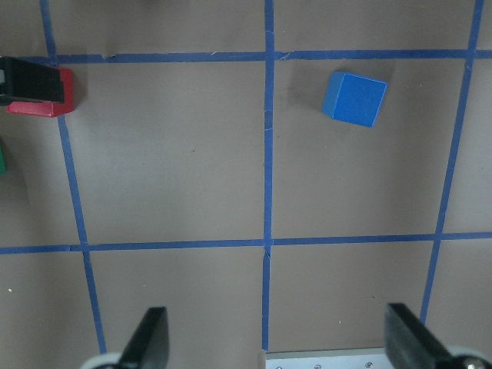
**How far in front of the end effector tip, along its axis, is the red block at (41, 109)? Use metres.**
0.224 metres

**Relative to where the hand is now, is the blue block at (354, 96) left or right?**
Right

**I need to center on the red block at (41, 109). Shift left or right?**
Left

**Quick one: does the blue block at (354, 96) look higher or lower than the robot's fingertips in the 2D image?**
Higher

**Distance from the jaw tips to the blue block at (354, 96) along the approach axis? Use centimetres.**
23.5 centimetres

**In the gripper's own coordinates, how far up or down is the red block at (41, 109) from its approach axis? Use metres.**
0.112 metres up

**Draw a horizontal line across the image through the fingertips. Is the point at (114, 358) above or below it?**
Below

